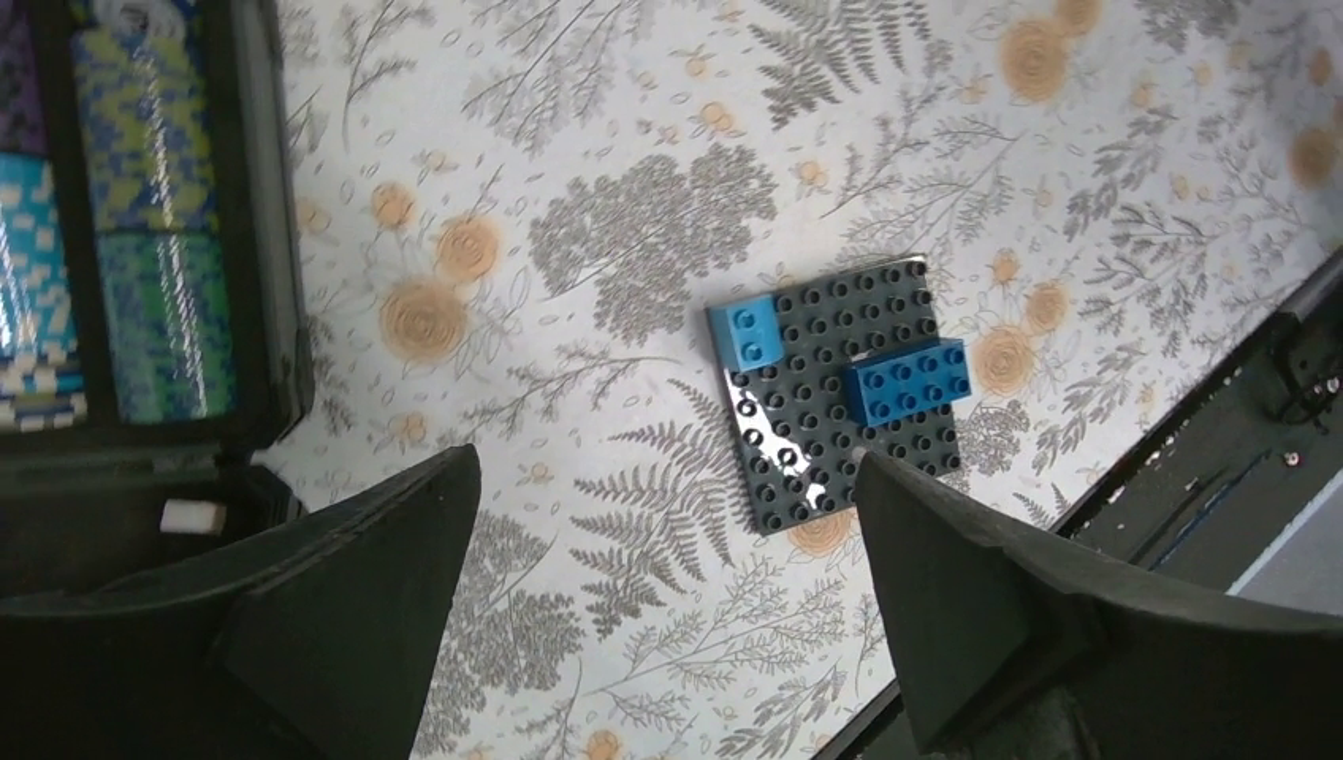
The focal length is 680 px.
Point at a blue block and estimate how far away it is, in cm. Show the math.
Location: (901, 383)
Edges: (847, 398), (967, 367)
Apparent span = √((967 - 847)² + (398 - 367)²) = 124 px
Physical span ≈ 6.8 cm
Depth = focal length × physical span / apparent span = 680 × 6.8 / 124 = 37.3 cm
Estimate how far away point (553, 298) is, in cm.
34.1
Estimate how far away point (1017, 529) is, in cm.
10.2
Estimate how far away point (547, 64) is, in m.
0.327
